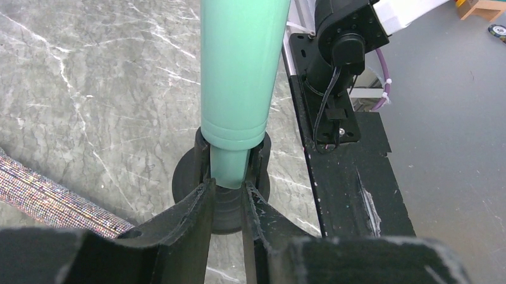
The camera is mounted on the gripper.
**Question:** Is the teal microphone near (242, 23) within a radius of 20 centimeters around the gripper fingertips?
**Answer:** Yep

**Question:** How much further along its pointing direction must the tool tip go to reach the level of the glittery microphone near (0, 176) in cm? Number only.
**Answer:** 6.4

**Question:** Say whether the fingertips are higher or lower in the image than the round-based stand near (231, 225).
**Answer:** Higher

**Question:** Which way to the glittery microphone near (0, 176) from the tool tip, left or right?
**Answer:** left

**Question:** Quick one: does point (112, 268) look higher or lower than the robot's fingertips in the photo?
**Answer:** Lower

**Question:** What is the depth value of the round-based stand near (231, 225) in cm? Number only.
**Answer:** 29.9

